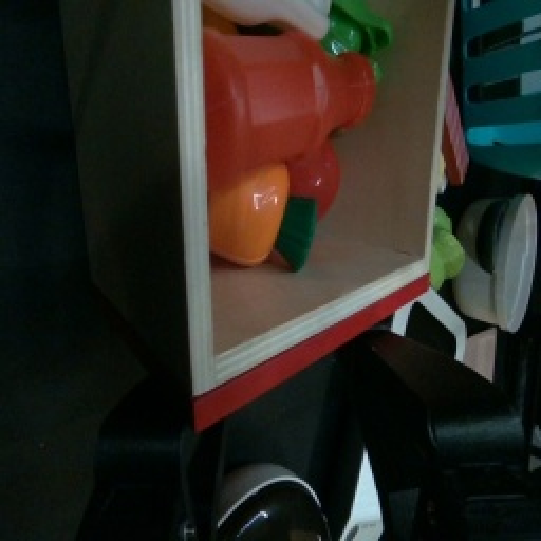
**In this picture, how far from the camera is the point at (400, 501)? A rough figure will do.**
Around 10 cm

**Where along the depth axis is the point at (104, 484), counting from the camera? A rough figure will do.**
Around 7 cm

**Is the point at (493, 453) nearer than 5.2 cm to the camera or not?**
No

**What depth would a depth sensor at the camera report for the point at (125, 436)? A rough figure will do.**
Around 7 cm

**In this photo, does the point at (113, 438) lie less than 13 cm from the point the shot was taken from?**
Yes

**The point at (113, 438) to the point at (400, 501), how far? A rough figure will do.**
Around 8 cm

